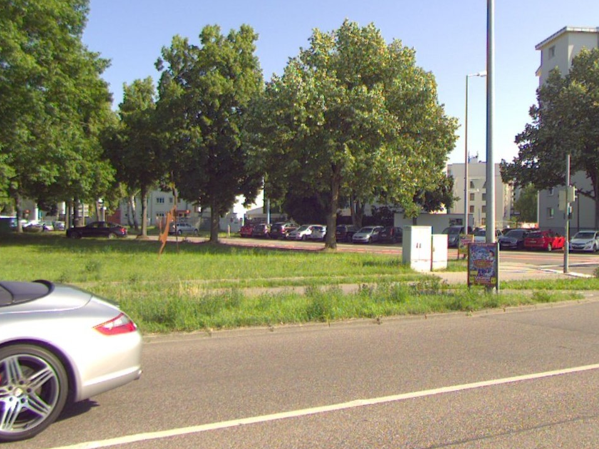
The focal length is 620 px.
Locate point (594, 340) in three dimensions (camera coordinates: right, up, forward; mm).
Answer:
(3996, -1512, 8292)

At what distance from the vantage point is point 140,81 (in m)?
47.5

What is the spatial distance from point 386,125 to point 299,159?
282 inches

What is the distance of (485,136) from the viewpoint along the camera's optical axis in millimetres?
13134

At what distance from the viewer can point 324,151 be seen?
28.6 meters

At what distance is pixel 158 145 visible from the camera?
4457cm

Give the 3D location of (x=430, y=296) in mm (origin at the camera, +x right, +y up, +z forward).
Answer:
(2517, -1327, 11791)

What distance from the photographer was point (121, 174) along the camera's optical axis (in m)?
45.5

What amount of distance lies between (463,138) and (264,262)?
12.6 m

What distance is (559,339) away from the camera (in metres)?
8.40

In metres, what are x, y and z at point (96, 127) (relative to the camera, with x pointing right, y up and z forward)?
(-17.36, 8.00, 53.11)

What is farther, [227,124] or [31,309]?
[227,124]

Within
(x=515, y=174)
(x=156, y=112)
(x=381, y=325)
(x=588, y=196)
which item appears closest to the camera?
(x=381, y=325)

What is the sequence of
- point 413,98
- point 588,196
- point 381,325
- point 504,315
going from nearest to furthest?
point 381,325
point 504,315
point 413,98
point 588,196

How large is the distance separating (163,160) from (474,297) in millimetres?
36062

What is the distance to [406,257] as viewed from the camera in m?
23.0

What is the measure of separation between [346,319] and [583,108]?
50963mm

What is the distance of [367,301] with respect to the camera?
34.8ft

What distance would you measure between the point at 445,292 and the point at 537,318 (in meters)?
2.78

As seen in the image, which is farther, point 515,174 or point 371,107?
point 515,174

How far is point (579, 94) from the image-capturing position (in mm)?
51888

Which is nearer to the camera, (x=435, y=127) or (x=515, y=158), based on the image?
(x=435, y=127)

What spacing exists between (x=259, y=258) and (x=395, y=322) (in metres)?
12.9
